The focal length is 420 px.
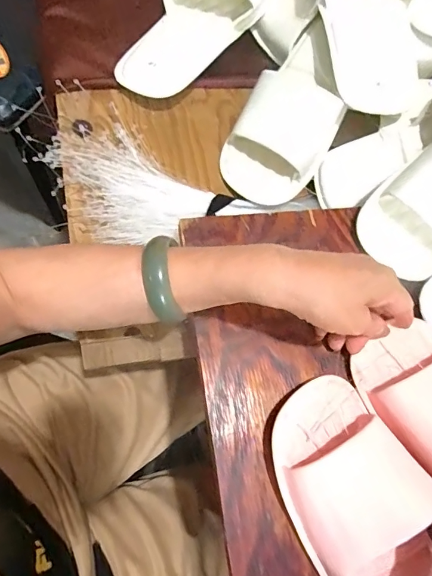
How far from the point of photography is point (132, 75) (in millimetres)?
456

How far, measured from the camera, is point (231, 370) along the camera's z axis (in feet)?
1.135

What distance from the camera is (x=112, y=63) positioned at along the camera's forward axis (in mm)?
471

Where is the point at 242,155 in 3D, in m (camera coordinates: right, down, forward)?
(0.029, -0.144, 0.459)

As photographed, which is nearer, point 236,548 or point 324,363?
point 236,548

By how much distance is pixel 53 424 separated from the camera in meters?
0.451

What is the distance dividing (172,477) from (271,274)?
0.367 metres

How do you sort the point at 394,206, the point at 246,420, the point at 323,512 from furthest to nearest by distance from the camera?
the point at 394,206
the point at 246,420
the point at 323,512

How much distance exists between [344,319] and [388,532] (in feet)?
0.469

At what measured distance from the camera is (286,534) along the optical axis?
0.313m

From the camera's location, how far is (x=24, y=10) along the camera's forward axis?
100.1 centimetres

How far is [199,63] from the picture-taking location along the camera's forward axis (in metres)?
0.465

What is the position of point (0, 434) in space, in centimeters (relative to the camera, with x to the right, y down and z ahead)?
(-20.3, 13.7, 39.6)

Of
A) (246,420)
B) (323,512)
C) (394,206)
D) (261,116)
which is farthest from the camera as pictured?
(261,116)

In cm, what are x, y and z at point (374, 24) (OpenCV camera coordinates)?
(17.1, -28.4, 45.5)

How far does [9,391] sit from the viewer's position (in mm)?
452

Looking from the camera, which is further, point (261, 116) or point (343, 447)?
point (261, 116)

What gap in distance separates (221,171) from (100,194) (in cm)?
13.2

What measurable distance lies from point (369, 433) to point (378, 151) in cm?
29.5

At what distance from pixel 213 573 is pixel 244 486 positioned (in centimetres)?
21.1

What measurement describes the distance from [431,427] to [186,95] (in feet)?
1.351

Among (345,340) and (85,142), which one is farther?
(85,142)

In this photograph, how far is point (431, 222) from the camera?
38.4cm
